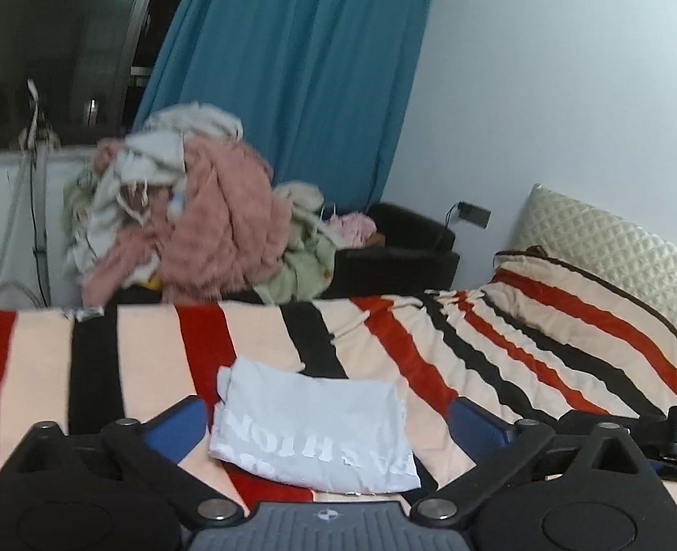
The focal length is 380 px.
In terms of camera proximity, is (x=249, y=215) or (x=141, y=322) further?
(x=249, y=215)

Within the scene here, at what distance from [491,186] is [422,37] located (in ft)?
3.536

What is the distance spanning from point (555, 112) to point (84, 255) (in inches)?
75.96

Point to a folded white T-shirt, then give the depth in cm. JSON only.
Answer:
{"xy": [315, 427], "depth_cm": 46.6}

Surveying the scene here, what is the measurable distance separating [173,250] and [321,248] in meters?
0.596

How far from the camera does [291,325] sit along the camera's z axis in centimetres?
73.3

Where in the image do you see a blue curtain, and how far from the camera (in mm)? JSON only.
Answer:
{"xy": [295, 80], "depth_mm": 1664}

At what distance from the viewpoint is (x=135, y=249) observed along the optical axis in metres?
1.095

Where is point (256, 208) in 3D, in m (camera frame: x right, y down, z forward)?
(-0.279, -0.230, 1.245)

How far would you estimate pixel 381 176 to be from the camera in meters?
2.183

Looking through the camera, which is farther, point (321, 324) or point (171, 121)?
point (171, 121)

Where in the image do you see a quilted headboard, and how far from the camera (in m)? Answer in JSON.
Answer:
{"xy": [627, 256], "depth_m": 1.047}

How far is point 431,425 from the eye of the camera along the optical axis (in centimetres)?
57.9

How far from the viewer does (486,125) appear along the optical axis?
5.375 ft

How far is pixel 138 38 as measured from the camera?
129.8 cm

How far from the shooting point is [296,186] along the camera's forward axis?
5.656 feet

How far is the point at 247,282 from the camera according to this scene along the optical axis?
1297 mm

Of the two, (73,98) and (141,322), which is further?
(73,98)

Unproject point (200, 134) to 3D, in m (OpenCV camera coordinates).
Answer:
(-0.483, -0.508, 1.201)

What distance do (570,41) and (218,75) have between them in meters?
1.594
